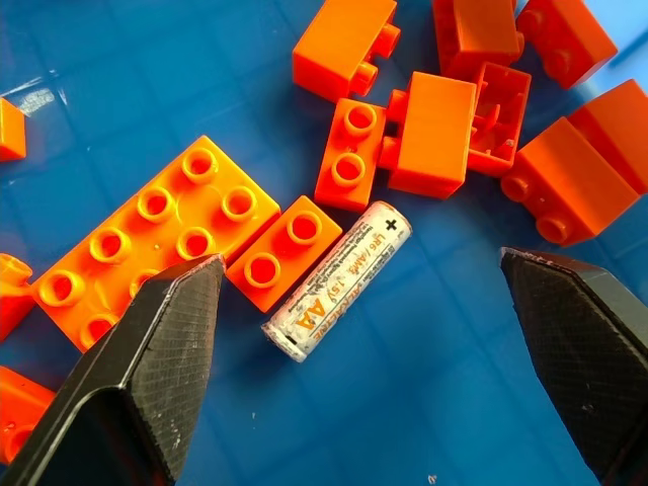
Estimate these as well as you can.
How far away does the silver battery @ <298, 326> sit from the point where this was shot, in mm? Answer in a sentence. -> Along the camera's viewing axis, the silver battery @ <298, 326> is 106 millimetres out.
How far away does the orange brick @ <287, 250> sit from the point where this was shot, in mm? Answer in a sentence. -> Along the camera's viewing axis, the orange brick @ <287, 250> is 112 millimetres out.
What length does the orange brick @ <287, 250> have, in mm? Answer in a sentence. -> The longest visible dimension of the orange brick @ <287, 250> is 31 millimetres.
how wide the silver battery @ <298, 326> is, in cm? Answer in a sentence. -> The real width of the silver battery @ <298, 326> is roughly 1.3 centimetres.
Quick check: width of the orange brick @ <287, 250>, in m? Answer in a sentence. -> The real width of the orange brick @ <287, 250> is roughly 0.016 metres.
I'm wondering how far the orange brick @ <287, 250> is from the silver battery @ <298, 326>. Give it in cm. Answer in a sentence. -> The orange brick @ <287, 250> lies at a distance from the silver battery @ <298, 326> of about 2.1 centimetres.
